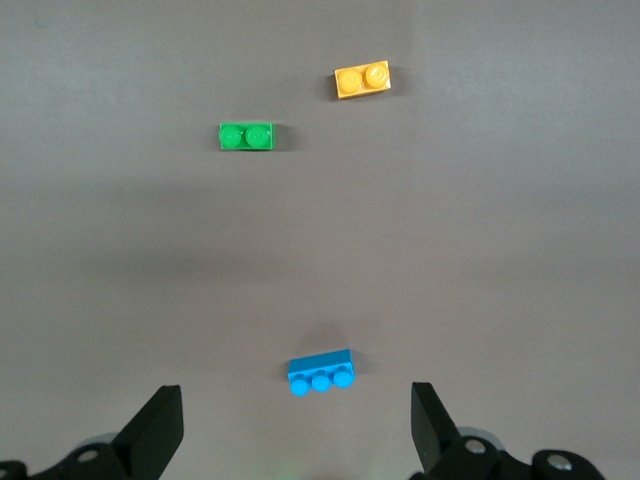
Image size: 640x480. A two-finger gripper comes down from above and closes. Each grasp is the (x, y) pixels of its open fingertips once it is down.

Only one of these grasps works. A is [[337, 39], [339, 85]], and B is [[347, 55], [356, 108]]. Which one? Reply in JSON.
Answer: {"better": "B", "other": "finger_hits_object"}

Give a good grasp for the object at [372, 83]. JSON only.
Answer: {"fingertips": [[358, 58], [363, 103]]}

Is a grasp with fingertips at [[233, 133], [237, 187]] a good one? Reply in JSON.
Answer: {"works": false, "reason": "finger_hits_object"}

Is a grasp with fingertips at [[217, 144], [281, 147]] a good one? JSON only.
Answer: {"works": true}

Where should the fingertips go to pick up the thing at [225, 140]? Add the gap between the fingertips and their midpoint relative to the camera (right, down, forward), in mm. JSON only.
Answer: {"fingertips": [[248, 115], [250, 156]], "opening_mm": 50, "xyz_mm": [-93, -137, 488]}

